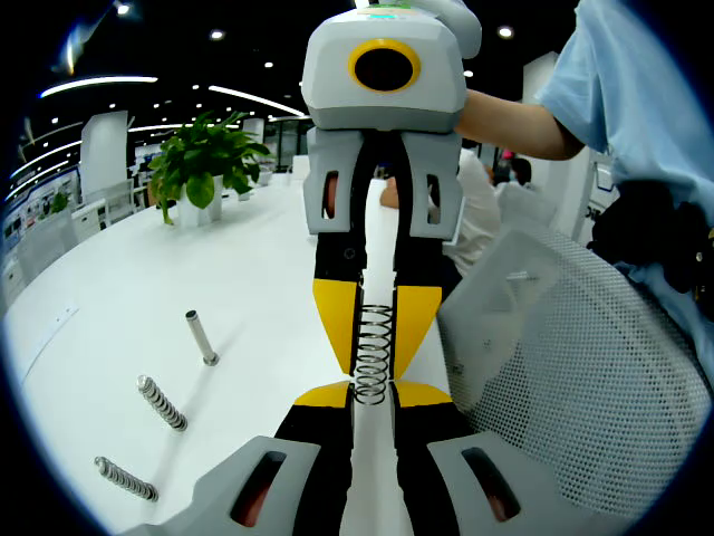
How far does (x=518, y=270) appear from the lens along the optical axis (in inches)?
8.38

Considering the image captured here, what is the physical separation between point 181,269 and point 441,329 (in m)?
0.425

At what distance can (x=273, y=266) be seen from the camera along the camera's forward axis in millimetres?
365

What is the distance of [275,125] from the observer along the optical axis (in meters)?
4.829

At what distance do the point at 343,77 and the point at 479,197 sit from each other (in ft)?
2.657

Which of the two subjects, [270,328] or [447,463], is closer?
[447,463]

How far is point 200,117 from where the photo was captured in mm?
363

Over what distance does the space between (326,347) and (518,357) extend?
0.189 metres

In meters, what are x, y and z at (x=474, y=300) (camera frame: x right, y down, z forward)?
(0.124, 0.034, 0.253)

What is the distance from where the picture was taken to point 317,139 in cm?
11.4

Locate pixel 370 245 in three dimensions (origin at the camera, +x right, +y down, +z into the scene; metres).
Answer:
(0.008, -0.054, 0.480)

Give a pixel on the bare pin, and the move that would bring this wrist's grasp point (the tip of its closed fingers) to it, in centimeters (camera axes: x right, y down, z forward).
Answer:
(202, 338), offset (-15.0, 0.1, 5.3)

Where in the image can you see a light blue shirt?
[625, 101]

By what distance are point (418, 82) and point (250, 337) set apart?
10.13 inches

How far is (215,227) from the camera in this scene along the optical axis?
516 mm

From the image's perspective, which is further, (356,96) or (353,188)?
(353,188)

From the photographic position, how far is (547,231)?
0.190 metres

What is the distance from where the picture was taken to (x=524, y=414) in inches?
5.67

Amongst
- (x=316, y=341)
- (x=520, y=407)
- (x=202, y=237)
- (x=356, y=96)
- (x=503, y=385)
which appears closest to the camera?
(x=356, y=96)
